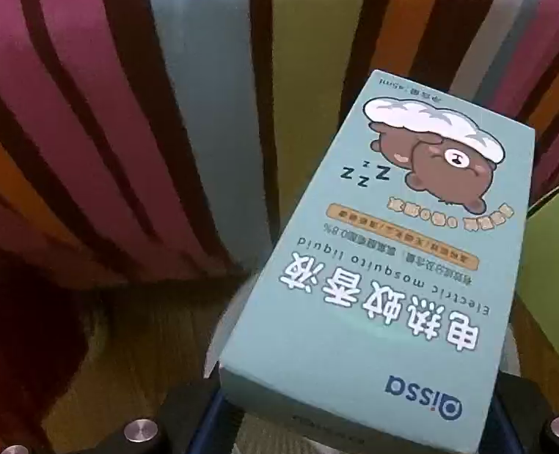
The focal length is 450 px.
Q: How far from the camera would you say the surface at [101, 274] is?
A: Close to 0.320 meters.
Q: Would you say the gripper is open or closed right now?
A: The gripper looks open, with its dark fingers spread apart at the lower left and lower right.
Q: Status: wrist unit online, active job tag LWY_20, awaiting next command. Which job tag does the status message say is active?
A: The active job tag is LWY_20.
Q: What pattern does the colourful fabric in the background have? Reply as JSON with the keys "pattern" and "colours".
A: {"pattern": "stripes", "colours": ["pink", "dark brown", "grey", "olive", "orange"]}
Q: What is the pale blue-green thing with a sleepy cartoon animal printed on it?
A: It is a box of electric mosquito liquid.
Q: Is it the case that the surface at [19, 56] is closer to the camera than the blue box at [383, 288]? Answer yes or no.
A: No
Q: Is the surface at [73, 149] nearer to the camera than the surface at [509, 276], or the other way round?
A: It looks like the surface at [509, 276] is nearer.
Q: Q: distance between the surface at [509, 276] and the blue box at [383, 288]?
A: 0.025 meters or so.
